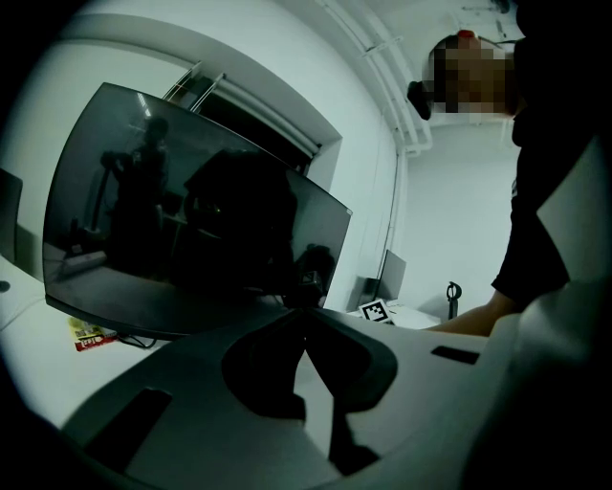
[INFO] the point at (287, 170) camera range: 26.0 cm.
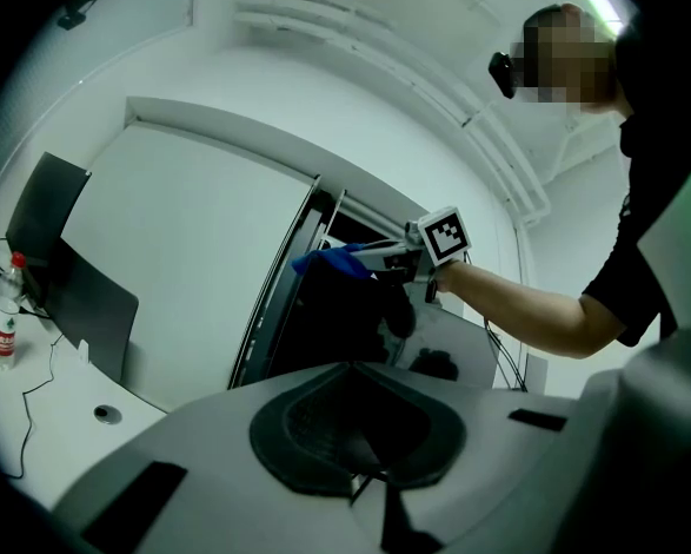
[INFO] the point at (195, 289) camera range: 51.1 cm.
